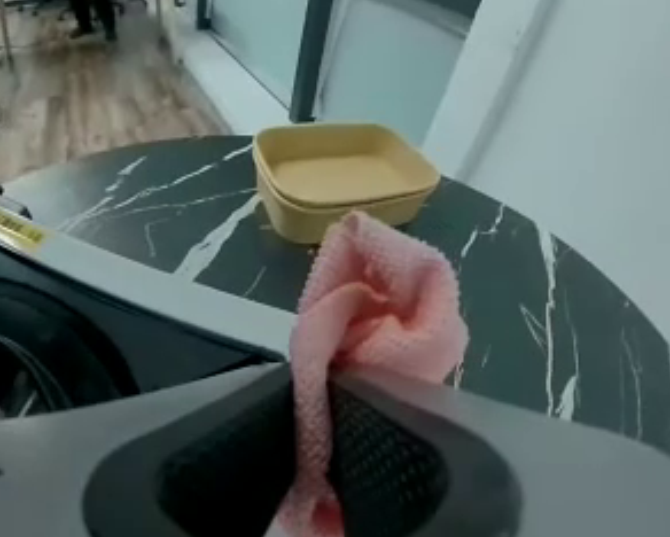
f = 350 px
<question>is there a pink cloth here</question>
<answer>Yes.</answer>
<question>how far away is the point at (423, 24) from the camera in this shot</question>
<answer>94.5 cm.</answer>
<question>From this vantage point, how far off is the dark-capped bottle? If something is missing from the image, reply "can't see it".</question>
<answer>can't see it</answer>
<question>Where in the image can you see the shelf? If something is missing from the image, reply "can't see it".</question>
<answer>can't see it</answer>
